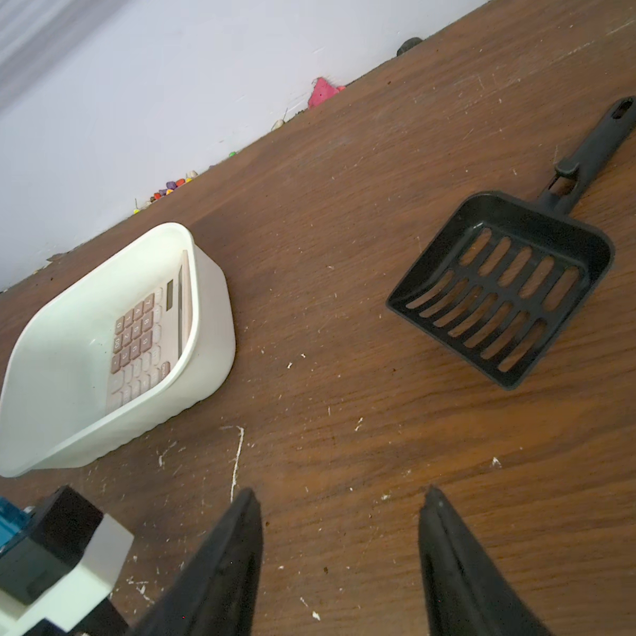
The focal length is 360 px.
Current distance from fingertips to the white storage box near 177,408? The fingertips are 26.1 centimetres from the white storage box.
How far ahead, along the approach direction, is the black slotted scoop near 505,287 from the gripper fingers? Approximately 16.9 centimetres.
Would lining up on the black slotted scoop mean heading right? yes
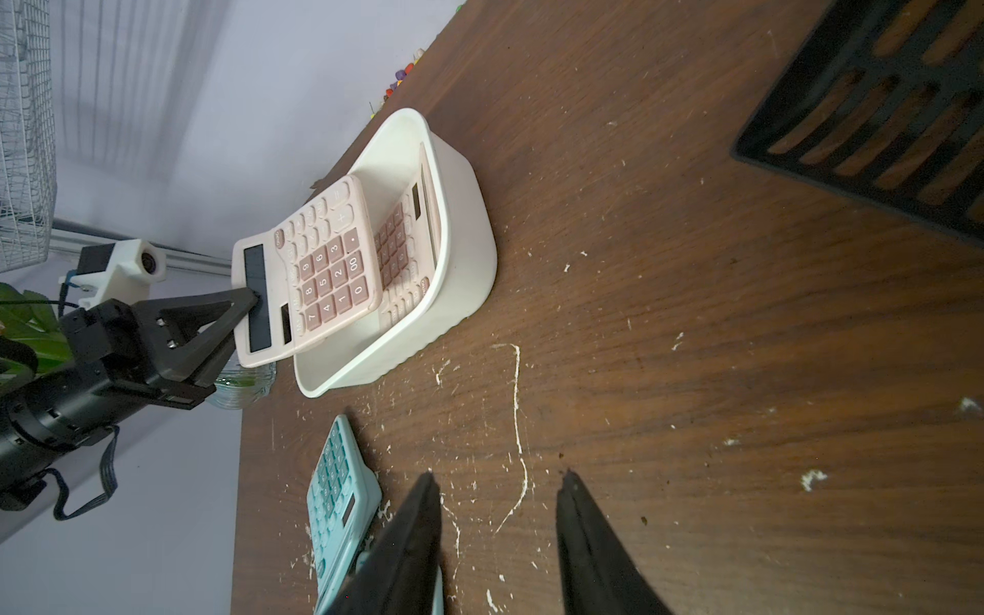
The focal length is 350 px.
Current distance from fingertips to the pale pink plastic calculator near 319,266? The fingertips are 23.9 centimetres from the pale pink plastic calculator near 319,266.
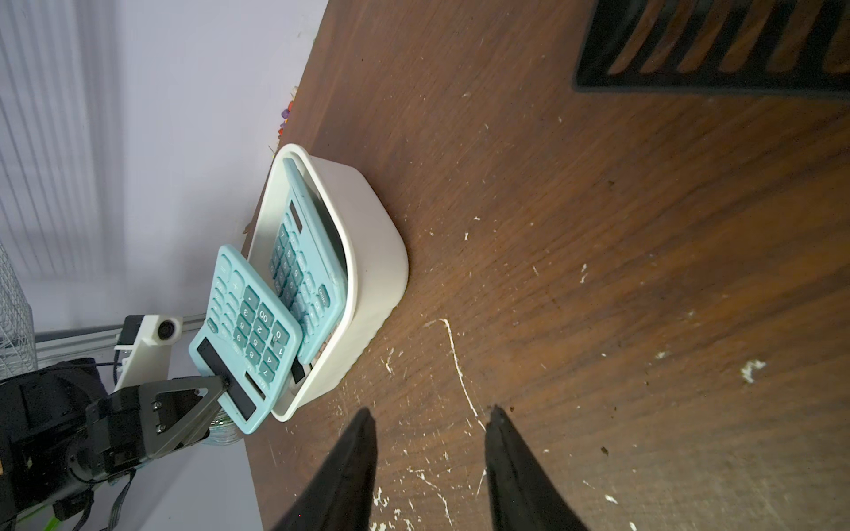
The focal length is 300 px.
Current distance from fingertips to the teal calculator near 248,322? The fingertips are 23.0 centimetres from the teal calculator near 248,322.
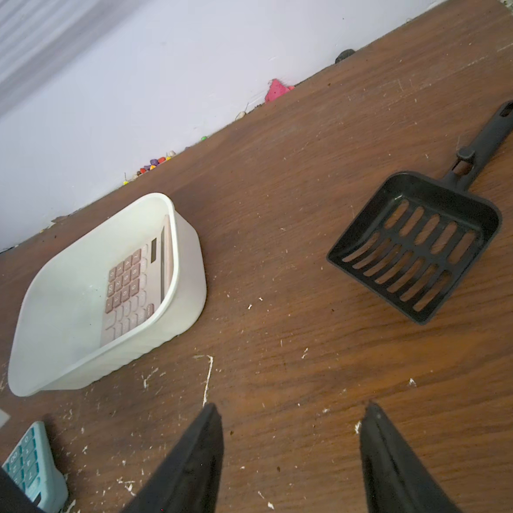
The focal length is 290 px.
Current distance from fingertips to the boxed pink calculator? The fingertips are 33.6 centimetres from the boxed pink calculator.
